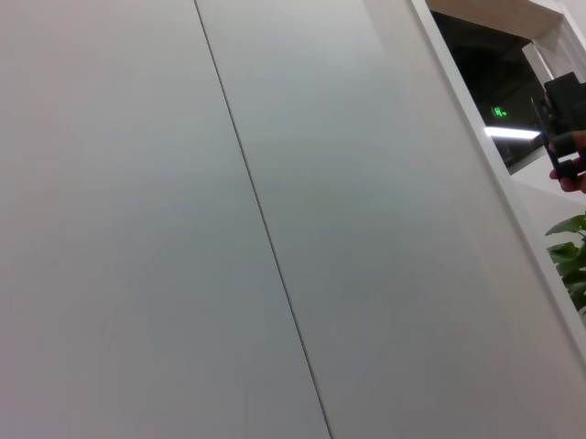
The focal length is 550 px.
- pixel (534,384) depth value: 1.02 meters
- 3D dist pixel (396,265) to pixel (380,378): 0.20 meters
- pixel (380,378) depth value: 0.80 meters
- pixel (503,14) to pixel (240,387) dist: 1.70 meters
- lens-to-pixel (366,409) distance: 0.77 meters
